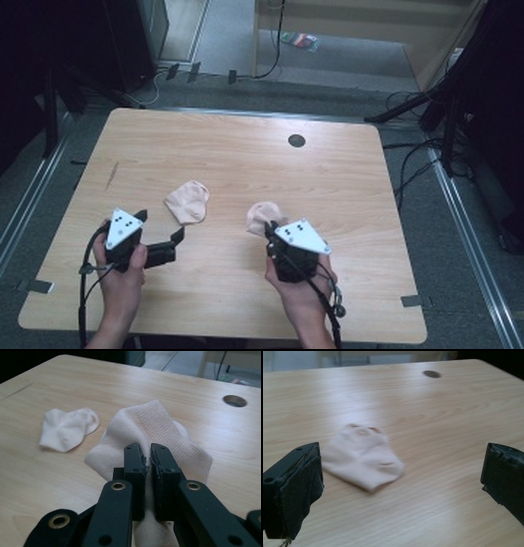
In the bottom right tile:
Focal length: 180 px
Prompt: Find the true width of the flat sock at pixel (364, 457).
Response: 10.8 centimetres

Prompt: Depth of the flat sock at pixel (364, 457) from the viewer?
Response: 22.9 centimetres

